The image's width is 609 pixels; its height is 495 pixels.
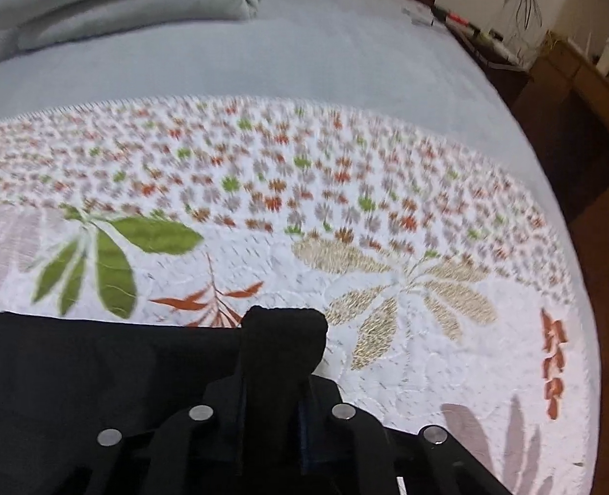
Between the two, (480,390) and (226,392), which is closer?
(226,392)

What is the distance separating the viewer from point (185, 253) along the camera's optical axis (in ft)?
0.649

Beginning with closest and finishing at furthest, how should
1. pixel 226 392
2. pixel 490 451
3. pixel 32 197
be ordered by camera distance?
1. pixel 226 392
2. pixel 490 451
3. pixel 32 197

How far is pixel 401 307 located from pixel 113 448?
19.2 centimetres

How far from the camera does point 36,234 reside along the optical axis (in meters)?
0.187

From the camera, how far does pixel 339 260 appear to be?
21.6cm

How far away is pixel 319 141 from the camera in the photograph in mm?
278

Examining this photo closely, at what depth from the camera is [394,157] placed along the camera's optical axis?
11.29 inches

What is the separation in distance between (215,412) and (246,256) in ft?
0.454

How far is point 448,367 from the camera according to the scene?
18.5cm

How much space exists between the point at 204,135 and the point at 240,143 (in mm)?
37

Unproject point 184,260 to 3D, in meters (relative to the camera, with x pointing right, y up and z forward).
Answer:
(-0.082, -0.008, 0.195)

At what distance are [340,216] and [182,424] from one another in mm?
195

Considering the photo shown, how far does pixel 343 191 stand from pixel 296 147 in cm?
6.3

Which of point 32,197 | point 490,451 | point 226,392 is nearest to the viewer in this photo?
point 226,392

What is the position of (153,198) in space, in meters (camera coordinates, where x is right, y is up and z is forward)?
(-0.119, 0.042, 0.219)

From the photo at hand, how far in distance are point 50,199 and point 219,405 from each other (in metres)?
0.269

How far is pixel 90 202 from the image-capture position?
0.211m

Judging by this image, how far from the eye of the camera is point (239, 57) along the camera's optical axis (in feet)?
1.233

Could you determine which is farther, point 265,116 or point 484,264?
point 265,116

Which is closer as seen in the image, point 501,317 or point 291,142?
point 501,317

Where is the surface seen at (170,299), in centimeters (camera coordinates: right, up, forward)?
(-8.6, -3.2, 18.0)

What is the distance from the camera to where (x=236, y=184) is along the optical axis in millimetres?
236
